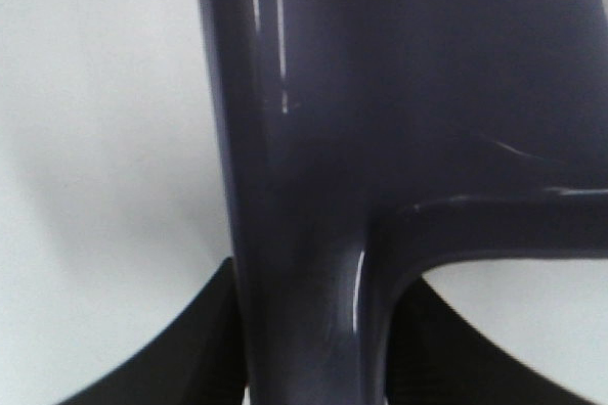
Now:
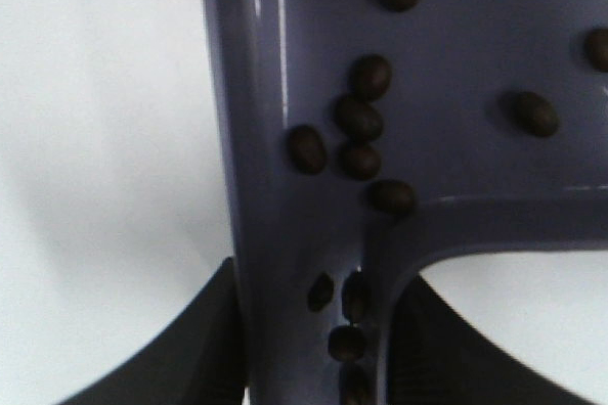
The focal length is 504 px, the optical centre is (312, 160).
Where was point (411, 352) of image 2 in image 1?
on the gripper
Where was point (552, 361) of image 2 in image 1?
[552, 353]
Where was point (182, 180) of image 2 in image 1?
[182, 154]
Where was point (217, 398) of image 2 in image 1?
on the gripper
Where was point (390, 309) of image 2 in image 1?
on the gripper
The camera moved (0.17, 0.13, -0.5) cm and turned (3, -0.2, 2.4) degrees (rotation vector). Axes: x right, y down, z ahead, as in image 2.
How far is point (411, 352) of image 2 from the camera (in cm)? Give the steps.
Match in image 1: it moves with the camera, so can't triangulate
Depth ≈ 8.9 cm
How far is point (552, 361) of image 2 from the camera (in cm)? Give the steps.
Match in image 1: (552, 353)
Lens distortion: small
Without the rotation = (552, 353) rotated by (-3, 0.2, -2.4) degrees = (568, 374)
Disparity in x = 568 − 552 = 16 px
Pixels from centre = 568 − 312 = 256 px
Depth = (focal length × move right − pixels from centre × move ahead) / disparity = (504 × 0.17 − 256 × (-0.5)) / 16 = (85.68 − (-128)) / 16 = 213.68 / 16 = 13.4 cm
